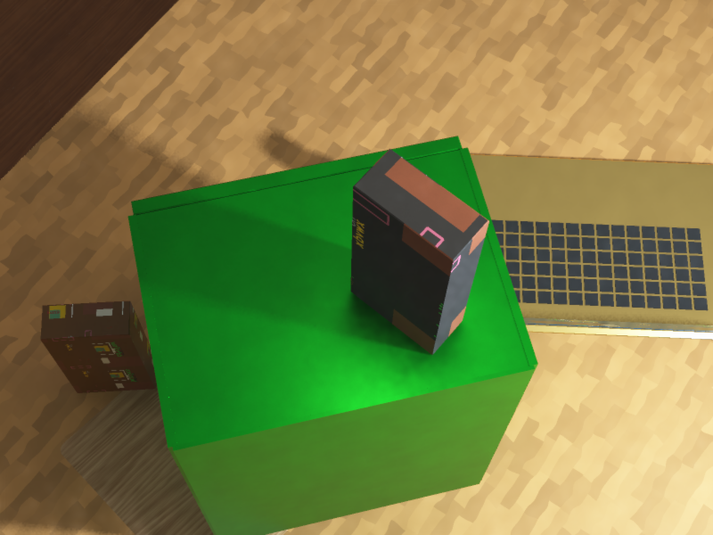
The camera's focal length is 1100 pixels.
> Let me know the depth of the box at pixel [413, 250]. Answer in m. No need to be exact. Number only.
0.8
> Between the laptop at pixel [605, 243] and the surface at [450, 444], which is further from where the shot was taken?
laptop at pixel [605, 243]
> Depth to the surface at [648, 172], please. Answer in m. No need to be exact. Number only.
1.4
